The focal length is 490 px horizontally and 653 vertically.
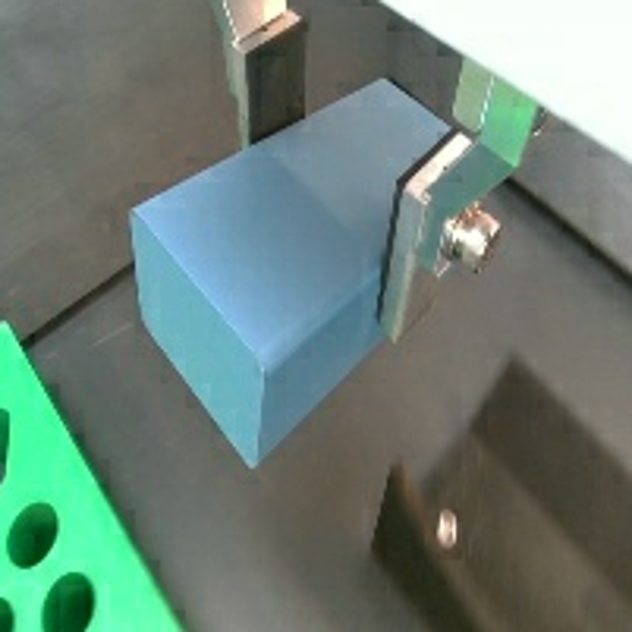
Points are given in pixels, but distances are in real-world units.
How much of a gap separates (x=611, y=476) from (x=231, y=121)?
29.0 cm

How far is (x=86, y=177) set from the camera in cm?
31.5

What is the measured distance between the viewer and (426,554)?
199mm

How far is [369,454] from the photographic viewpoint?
10.99 inches

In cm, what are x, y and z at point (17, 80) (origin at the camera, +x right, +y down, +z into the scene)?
(-18.1, -10.7, 29.4)

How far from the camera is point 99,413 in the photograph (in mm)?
288

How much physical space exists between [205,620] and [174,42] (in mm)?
276

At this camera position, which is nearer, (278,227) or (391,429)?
(278,227)

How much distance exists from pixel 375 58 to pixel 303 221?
12.84 inches

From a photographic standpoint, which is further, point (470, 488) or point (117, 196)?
point (117, 196)

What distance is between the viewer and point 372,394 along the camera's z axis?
11.69 inches

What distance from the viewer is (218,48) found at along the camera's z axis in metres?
0.352

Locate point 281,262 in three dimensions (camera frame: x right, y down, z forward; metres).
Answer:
(-0.009, -0.010, 0.122)

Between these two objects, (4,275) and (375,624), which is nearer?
(375,624)

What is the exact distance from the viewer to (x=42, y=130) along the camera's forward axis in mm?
302

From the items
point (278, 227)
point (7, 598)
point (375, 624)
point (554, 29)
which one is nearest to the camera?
point (554, 29)

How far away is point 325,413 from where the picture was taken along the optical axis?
29.1 cm

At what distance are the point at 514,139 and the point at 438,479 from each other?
191mm

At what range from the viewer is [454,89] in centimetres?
39.9

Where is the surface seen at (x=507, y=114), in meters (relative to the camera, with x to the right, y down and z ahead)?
(0.038, -0.030, 0.100)

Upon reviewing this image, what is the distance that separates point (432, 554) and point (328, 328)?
0.366 feet

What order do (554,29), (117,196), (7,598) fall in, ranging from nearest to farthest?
(554,29) → (7,598) → (117,196)

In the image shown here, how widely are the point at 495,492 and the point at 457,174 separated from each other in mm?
190
